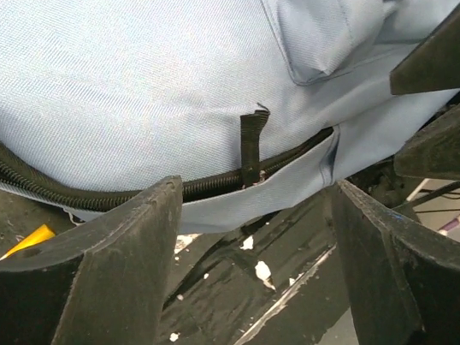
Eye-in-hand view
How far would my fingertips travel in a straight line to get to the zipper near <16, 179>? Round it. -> About 0.11 m
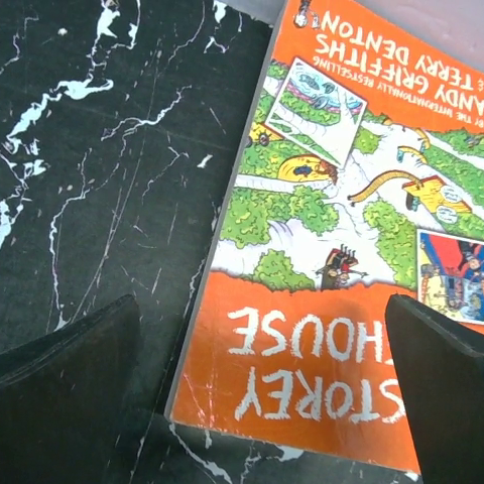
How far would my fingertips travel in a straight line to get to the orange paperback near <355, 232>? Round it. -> About 0.06 m
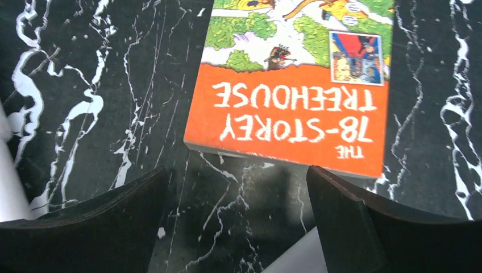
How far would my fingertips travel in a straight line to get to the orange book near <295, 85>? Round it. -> About 0.07 m
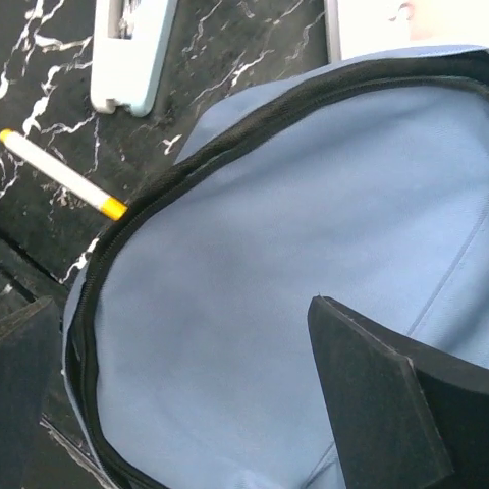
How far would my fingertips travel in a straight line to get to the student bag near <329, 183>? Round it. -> About 0.11 m
